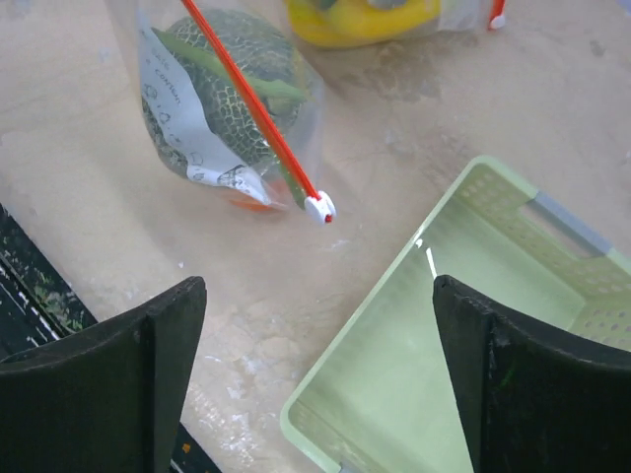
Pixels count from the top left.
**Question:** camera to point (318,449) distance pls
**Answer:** Maybe 29.6 centimetres.

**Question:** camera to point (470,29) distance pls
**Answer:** Maybe 45.9 centimetres.

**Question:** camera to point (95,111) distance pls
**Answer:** Maybe 41.6 centimetres.

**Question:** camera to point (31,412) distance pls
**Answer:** Maybe 6.0 centimetres.

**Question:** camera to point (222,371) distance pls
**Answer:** Maybe 38.2 centimetres.

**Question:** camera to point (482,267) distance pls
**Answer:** Maybe 41.2 centimetres.

